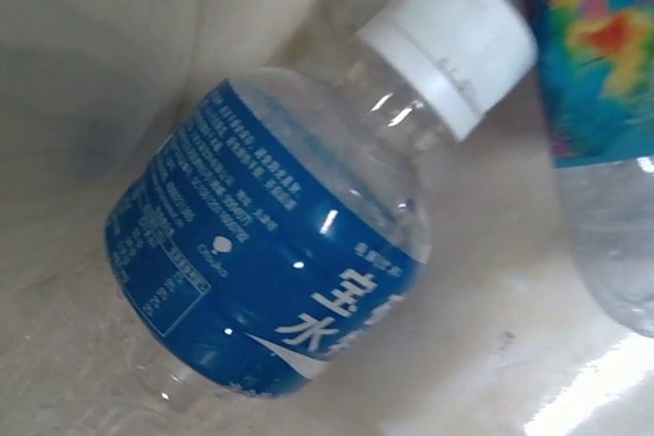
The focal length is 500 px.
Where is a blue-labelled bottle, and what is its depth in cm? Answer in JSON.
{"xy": [270, 235], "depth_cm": 8.8}
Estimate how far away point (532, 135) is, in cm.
12.7
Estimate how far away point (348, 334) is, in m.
0.103
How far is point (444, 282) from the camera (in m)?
0.142
